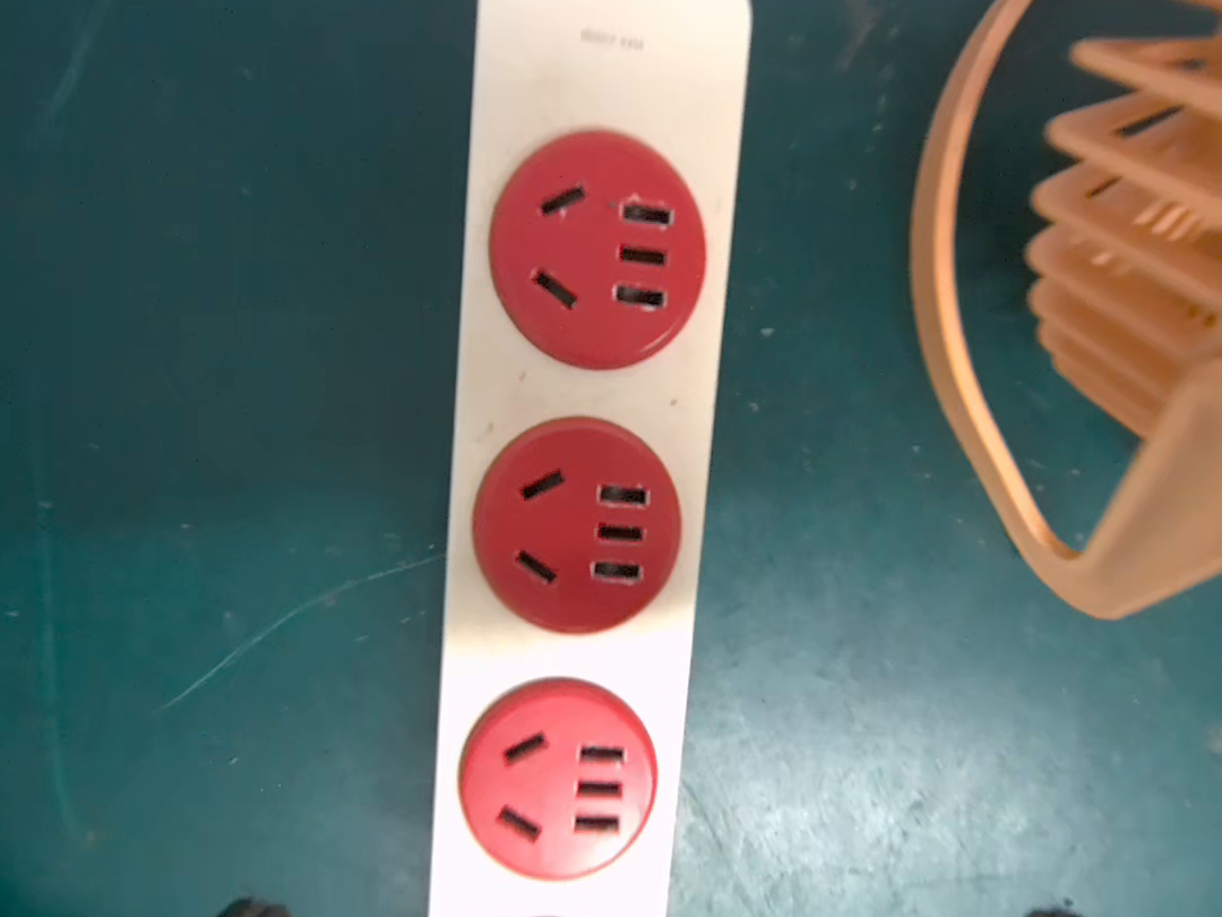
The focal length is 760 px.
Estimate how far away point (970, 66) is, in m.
0.148
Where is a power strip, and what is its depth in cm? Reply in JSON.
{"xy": [612, 52], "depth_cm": 12.3}
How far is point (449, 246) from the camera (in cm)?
15.1
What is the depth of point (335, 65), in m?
0.144
